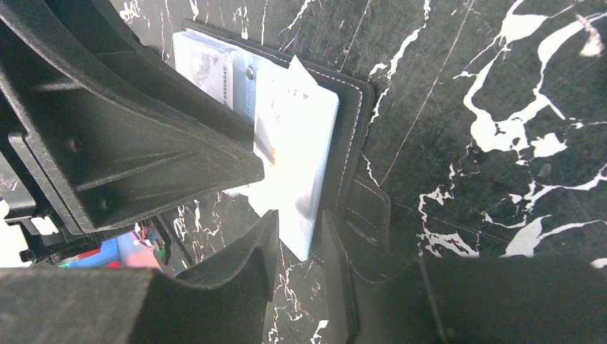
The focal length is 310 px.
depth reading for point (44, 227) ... 12.2 cm
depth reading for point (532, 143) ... 8.9 cm
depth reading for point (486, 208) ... 10.4 cm
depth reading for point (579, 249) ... 8.9 cm
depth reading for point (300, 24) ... 13.9 cm
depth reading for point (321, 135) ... 13.5 cm
